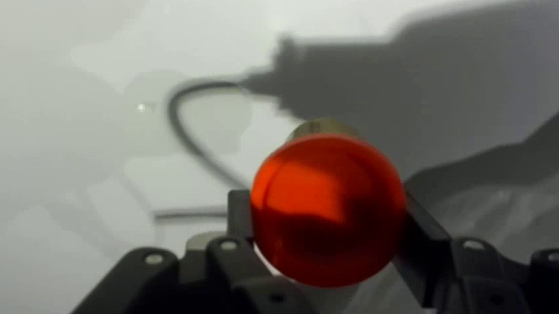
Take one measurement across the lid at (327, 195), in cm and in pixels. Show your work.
True span ≈ 5.0 cm
Opposite edges: (322, 132), (336, 287)
Apparent span = √((336 − 322)² + (287 − 132)²) = 156 px
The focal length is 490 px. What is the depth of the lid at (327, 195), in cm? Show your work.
Distance from the camera = focal length × true span ÷ apparent span = 490 × 5.0 ÷ 156 = 15.7 cm
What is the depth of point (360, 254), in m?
0.154
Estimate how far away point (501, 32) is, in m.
0.259
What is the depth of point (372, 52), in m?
0.275
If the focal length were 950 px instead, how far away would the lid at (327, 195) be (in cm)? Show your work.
Distance from the camera = focal length × true span ÷ apparent span = 950 × 5.0 ÷ 156 = 30.4 cm
